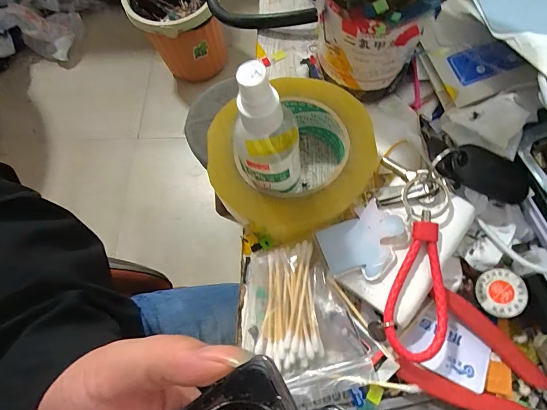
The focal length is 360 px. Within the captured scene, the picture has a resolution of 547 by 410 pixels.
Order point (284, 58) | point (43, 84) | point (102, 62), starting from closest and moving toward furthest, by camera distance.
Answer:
point (284, 58)
point (43, 84)
point (102, 62)

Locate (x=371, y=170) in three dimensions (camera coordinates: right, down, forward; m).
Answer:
(0.070, -0.025, 0.247)

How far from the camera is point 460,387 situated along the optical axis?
21.8cm

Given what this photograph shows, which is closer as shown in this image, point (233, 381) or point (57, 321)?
point (233, 381)

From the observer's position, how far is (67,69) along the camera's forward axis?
133.0 cm

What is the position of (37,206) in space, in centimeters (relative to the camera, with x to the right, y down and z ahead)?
(-17.5, 0.1, 28.4)

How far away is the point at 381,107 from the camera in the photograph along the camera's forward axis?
308 millimetres

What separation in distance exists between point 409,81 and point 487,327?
209 millimetres

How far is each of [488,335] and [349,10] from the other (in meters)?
0.232

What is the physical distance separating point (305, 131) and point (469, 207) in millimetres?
144

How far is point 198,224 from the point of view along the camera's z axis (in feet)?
3.630

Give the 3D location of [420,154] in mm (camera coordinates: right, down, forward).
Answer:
(119, -41, 276)

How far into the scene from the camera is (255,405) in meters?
0.159

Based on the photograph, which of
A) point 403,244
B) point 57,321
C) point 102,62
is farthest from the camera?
point 102,62

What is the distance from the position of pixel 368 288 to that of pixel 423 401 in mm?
78

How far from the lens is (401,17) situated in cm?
22.1

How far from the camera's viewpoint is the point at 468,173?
23.8 cm

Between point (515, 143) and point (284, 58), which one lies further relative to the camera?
point (284, 58)

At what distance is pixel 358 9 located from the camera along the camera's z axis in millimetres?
219

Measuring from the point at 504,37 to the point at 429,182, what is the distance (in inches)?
4.65

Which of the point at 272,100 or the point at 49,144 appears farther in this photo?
the point at 49,144

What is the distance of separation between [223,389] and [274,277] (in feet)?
0.319

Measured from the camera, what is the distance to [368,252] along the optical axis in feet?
0.774
